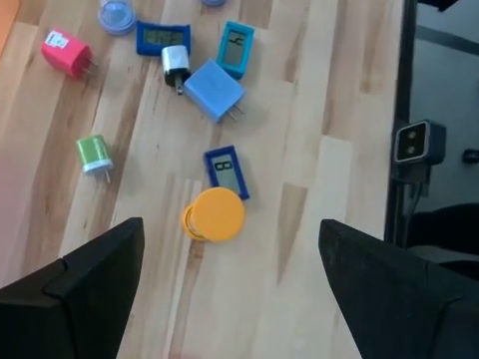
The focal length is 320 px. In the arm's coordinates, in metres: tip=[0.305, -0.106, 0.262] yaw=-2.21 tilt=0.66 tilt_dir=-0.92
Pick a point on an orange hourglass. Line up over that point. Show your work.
Orange hourglass: pixel (215, 213)
Going straight down, the gripper lands at: (163, 264)
Offset right in the image ≈ 0.031 m
Offset up in the image ≈ 0.035 m
Image right, in the arm's axes = (cos(yaw), sin(yaw)) = (cos(-2.21), sin(-2.21)) = (-0.597, -0.803)
Image up, in the arm's axes = (-sin(yaw), cos(yaw)) = (0.803, -0.597)
Move = offset right × image right + offset up × image up = 0.031 × (-0.597, -0.803) + 0.035 × (0.803, -0.597) = (0.010, -0.046) m
Goal = tip + move = (0.305, -0.106) + (0.010, -0.046) = (0.315, -0.152) m
Length of the move = √(0.010² + (-0.046)²) = 0.047 m
Lined up before moving (within 0.02 m)? 0.047 ≥ 0.02, so no
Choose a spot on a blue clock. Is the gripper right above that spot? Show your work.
Blue clock: pixel (226, 172)
Going straight down, the gripper lands at: (163, 264)
Offset right in the image ≈ 0.063 m
Offset up in the image ≈ 0.098 m
Image right, in the arm's axes = (cos(yaw), sin(yaw)) = (cos(-2.21), sin(-2.21)) = (-0.597, -0.803)
Image up, in the arm's axes = (-sin(yaw), cos(yaw)) = (0.803, -0.597)
Move = offset right × image right + offset up × image up = 0.063 × (-0.597, -0.803) + 0.098 × (0.803, -0.597) = (0.041, -0.109) m
Goal = tip + move = (0.305, -0.106) + (0.041, -0.109) = (0.346, -0.215) m
Length of the move = √(0.041² + (-0.109)²) = 0.116 m
Lined up (within 0.02 m)? 0.116 ≥ 0.02, so no
